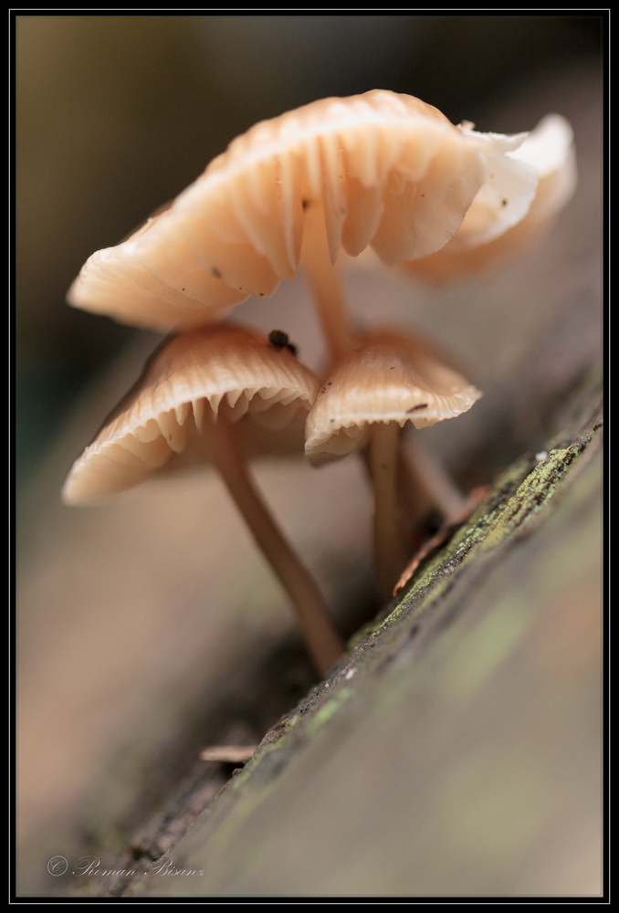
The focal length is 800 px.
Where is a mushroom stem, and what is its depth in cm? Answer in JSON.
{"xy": [274, 546], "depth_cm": 5.7}
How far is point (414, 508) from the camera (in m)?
0.062
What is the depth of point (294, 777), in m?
0.035
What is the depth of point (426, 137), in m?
0.041
